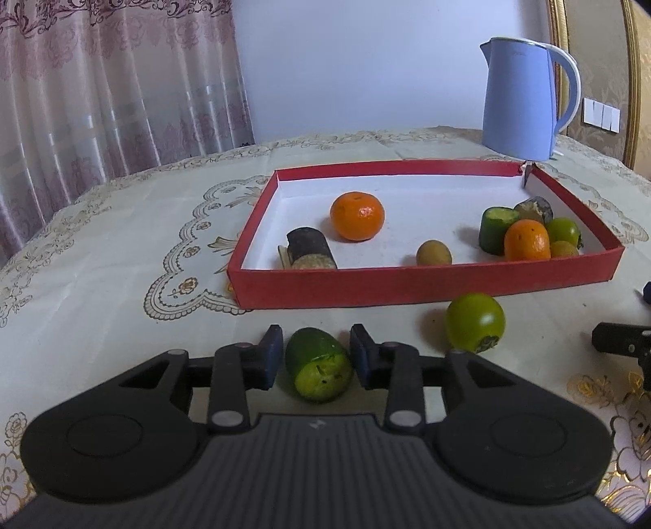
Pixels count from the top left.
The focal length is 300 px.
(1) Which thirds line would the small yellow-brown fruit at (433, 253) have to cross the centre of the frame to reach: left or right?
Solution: left
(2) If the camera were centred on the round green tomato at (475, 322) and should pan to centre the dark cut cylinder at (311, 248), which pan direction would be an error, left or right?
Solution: right
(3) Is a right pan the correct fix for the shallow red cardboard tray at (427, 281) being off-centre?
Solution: yes
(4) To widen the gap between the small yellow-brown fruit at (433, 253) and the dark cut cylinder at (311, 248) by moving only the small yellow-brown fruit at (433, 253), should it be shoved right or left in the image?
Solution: right
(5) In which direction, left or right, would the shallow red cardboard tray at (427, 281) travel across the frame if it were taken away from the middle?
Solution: right
